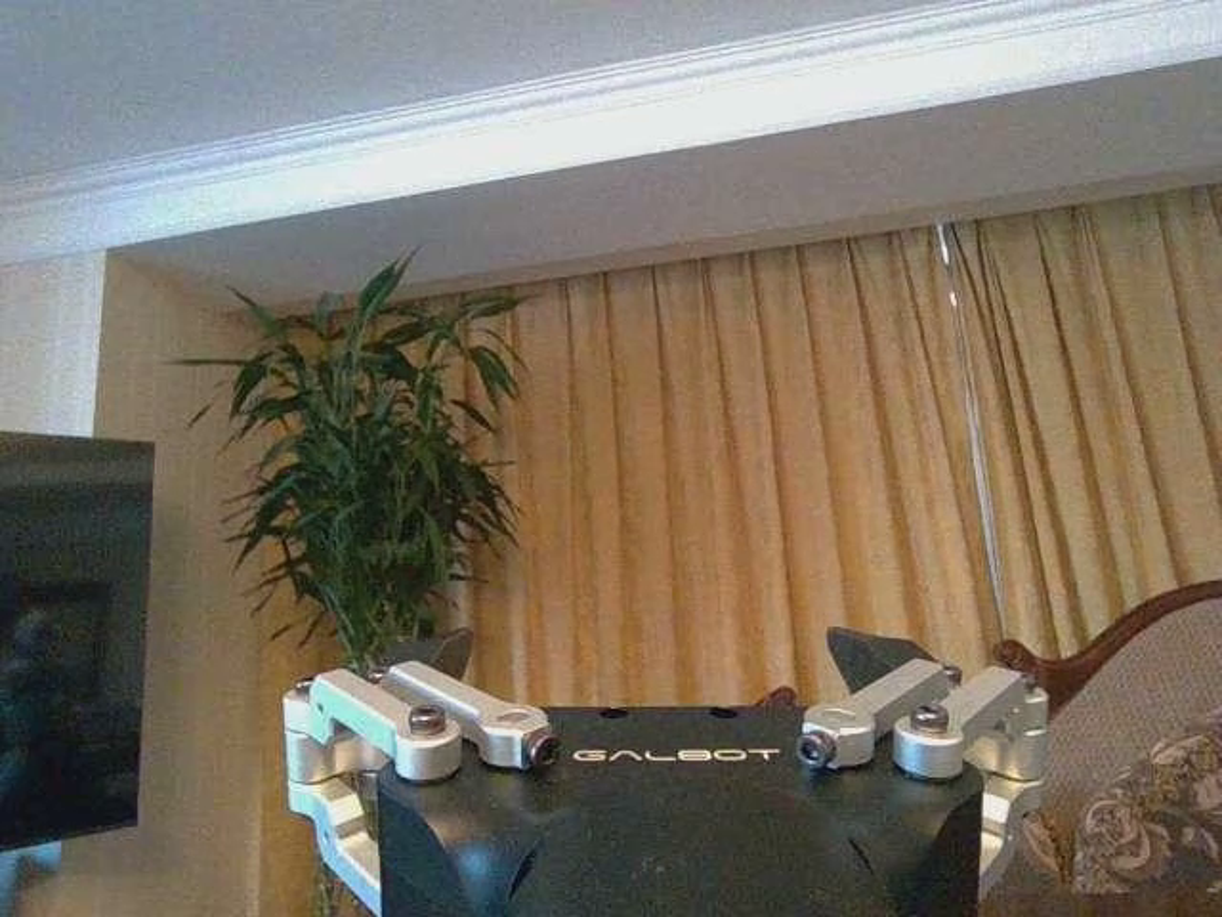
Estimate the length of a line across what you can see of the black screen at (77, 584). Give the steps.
True size ≈ 93.6 cm
Endpoints: (77, 438), (77, 835)
Size in the image = 835 - 438 = 397 px
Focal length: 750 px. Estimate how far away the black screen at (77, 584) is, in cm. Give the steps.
Depth = focal length · true size / size in the image = 750 · 93.6 / 397 = 176.8 cm
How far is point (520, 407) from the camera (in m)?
2.713
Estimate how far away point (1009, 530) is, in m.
2.342
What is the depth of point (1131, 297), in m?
2.459
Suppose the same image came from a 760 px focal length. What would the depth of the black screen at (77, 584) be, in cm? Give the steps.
Depth = focal length · true size / size in the image = 760 · 93.6 / 397 = 179.2 cm
